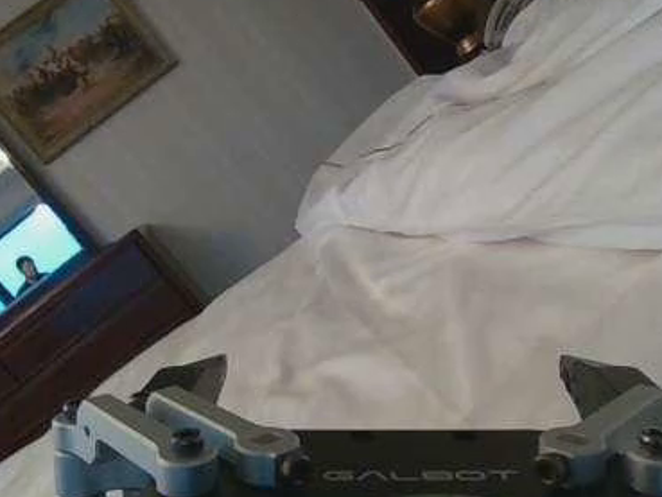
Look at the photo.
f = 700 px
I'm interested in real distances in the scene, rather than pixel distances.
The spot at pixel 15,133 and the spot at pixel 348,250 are 2.8 metres apart.
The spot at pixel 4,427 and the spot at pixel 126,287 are 0.7 metres apart.
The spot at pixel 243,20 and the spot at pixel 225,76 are 0.3 metres apart.
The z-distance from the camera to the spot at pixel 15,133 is 3.3 metres.
